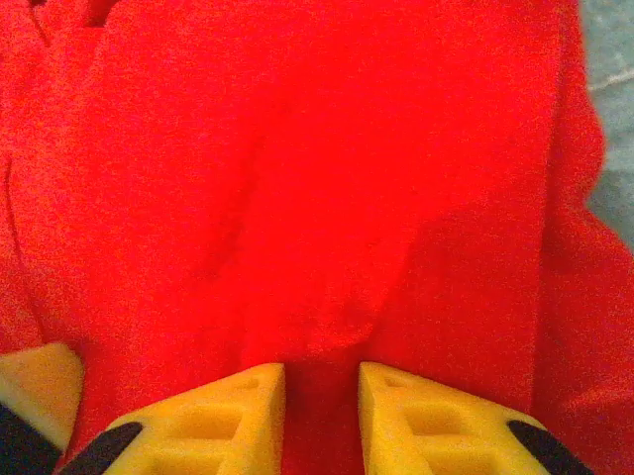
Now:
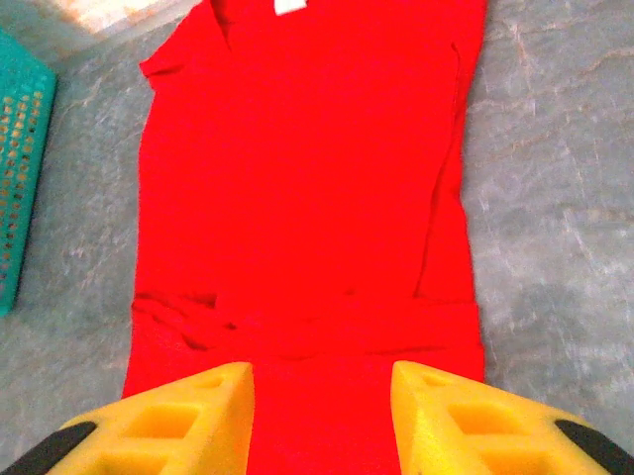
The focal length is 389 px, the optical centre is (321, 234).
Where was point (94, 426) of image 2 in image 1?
on the gripper
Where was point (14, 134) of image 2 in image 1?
out of view
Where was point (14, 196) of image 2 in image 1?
out of view
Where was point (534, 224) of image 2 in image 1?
out of view
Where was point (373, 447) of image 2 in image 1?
out of view
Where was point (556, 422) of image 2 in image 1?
on the gripper
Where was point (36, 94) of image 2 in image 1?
out of view
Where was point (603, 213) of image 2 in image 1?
out of view
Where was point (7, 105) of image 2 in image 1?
out of view
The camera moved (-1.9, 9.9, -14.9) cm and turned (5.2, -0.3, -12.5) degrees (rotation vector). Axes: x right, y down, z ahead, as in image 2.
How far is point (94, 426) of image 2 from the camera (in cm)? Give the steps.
In image 1: it moves with the camera, so can't triangulate
Estimated depth ≈ 6.3 cm
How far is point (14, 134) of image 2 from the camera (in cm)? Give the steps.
In image 1: out of view, so can't triangulate
Estimated depth ≈ 40.3 cm
